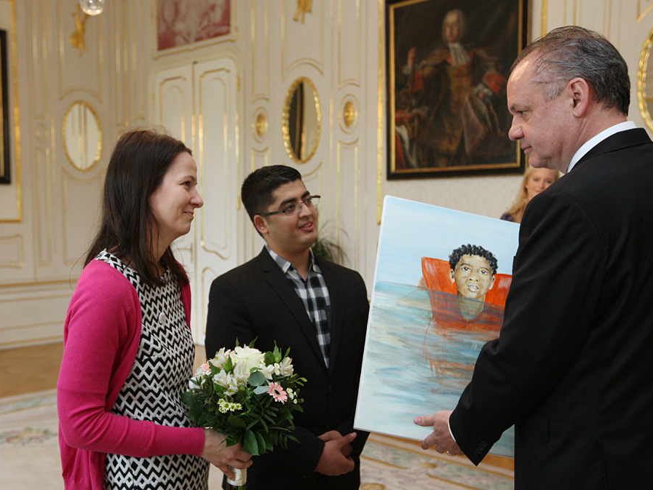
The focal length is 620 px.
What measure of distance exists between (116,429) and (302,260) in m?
0.98

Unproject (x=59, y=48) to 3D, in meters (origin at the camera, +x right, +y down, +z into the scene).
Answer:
(-3.75, -2.76, 8.62)

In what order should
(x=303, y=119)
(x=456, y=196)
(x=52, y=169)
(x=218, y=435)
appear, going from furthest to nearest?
1. (x=52, y=169)
2. (x=303, y=119)
3. (x=456, y=196)
4. (x=218, y=435)

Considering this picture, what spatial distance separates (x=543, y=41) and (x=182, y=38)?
7623mm

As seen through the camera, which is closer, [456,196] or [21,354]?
[456,196]

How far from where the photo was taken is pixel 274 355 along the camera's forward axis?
1734mm

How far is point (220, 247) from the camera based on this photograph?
26.3 feet

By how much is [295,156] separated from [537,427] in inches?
233

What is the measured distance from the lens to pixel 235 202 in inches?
308

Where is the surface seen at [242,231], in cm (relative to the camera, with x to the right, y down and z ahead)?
(-106, -17, 776)

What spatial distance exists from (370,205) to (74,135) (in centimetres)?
481

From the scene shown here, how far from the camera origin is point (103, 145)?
9.14 meters

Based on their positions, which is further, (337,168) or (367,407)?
(337,168)

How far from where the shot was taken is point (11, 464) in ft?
13.7

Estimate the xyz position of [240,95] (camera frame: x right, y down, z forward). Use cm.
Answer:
(-107, -186, 772)

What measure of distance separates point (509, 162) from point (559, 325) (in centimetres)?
441

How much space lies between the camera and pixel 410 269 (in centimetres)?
190

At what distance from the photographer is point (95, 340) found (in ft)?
4.99

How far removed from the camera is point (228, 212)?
311 inches

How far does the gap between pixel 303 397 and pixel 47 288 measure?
7373 mm

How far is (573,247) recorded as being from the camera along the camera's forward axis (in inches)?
54.1

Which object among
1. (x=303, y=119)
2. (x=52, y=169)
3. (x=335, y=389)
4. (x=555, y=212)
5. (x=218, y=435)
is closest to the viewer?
(x=555, y=212)

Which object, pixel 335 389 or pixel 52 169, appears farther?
pixel 52 169
